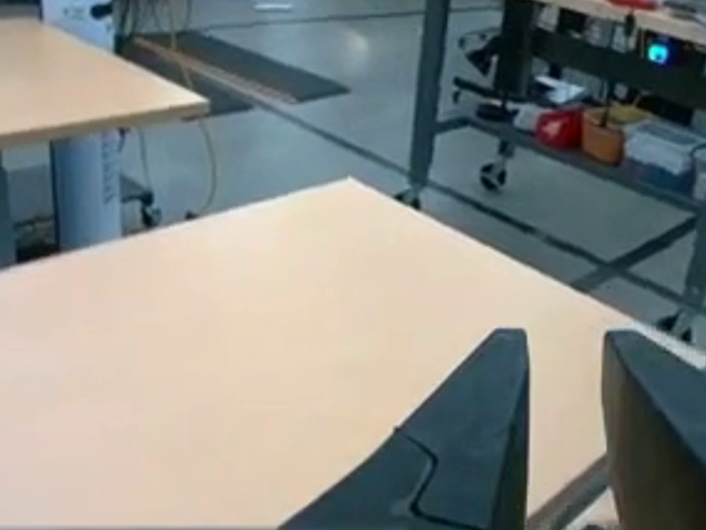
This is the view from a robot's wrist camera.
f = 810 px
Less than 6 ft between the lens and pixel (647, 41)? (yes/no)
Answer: No
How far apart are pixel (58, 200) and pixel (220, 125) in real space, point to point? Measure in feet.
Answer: 4.2 ft
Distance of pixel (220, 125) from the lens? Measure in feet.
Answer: 11.2 ft
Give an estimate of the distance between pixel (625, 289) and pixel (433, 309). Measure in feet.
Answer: 5.4 ft
